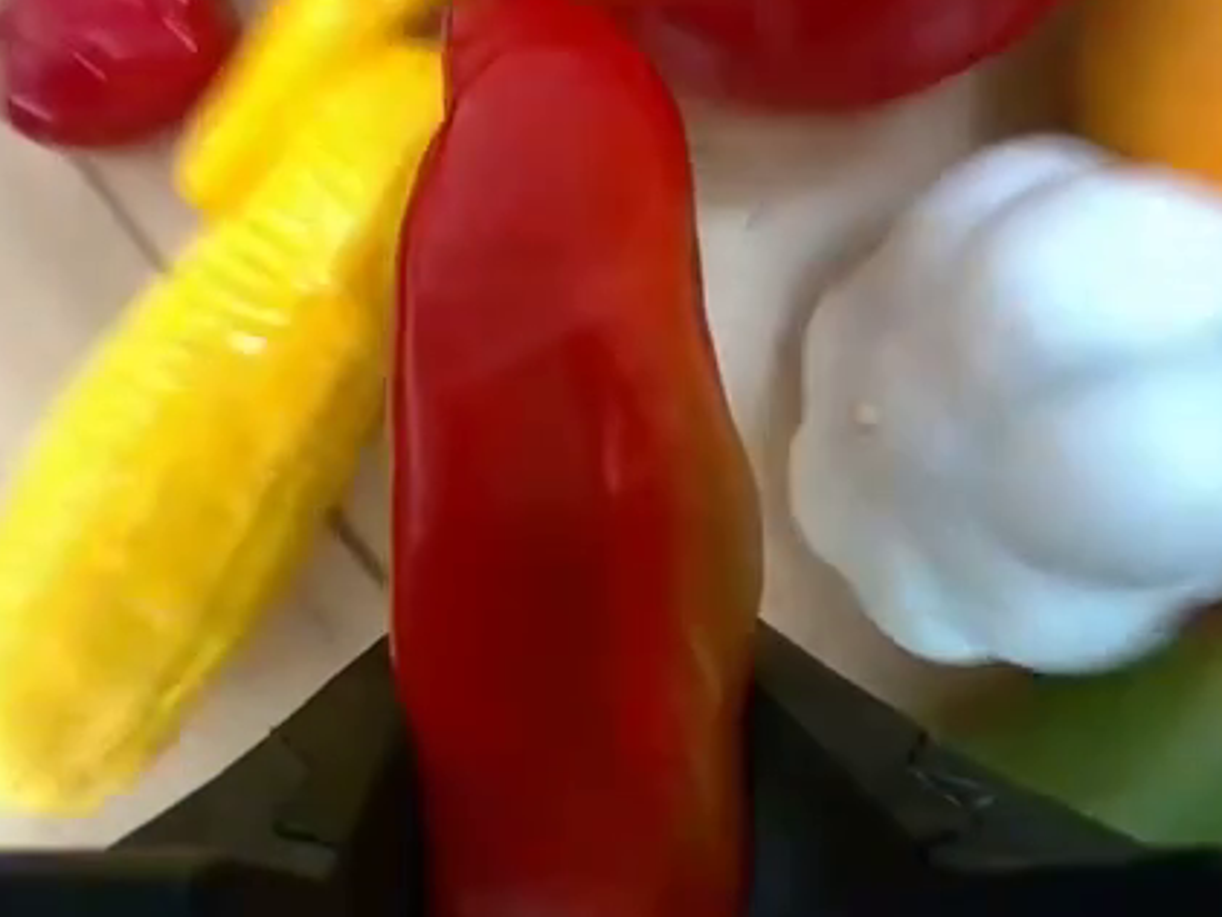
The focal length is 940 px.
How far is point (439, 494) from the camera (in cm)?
7.4
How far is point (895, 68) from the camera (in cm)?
10.1
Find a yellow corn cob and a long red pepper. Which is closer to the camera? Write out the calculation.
Yellow corn cob: at (175, 457), depth ≈ 12.0 cm
Long red pepper: at (561, 483), depth ≈ 7.3 cm
Compare the depths: 7.3 < 12.0
Answer: long red pepper
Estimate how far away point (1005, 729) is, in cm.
12.3
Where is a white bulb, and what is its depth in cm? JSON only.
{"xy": [1058, 396], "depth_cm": 8.9}
